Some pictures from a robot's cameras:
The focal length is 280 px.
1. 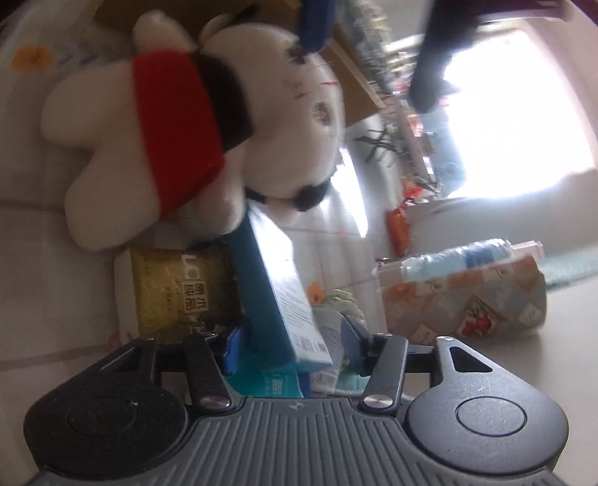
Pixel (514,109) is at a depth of 2296 millimetres.
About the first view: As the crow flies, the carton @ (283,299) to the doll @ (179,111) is 99 millimetres.
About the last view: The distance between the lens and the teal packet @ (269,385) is 121 millimetres.
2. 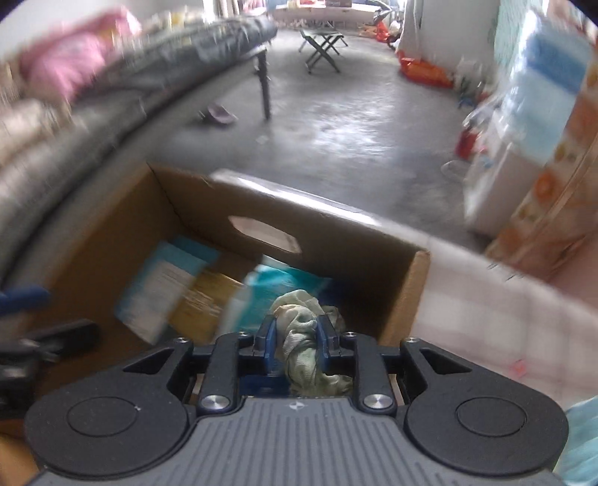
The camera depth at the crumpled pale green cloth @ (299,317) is 140 millimetres.
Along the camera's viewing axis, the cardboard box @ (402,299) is 152 millimetres out.
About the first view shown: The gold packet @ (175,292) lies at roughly 126 millimetres from the camera.
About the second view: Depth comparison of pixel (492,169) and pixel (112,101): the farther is pixel (492,169).
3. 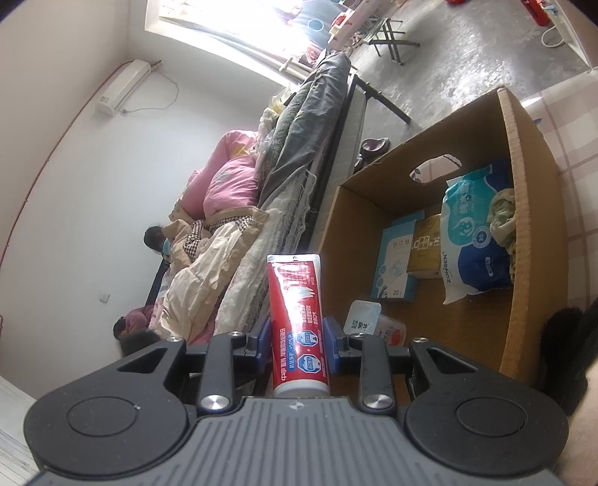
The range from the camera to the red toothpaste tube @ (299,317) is 141 millimetres.
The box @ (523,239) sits 113 millimetres from the camera.
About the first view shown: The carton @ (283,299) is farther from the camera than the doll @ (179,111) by 34 millimetres.
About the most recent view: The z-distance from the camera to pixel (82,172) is 2131 millimetres.
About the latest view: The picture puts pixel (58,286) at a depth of 1959 millimetres.
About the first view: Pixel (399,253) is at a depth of 2199 millimetres.
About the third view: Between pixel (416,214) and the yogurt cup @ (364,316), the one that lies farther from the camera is pixel (416,214).
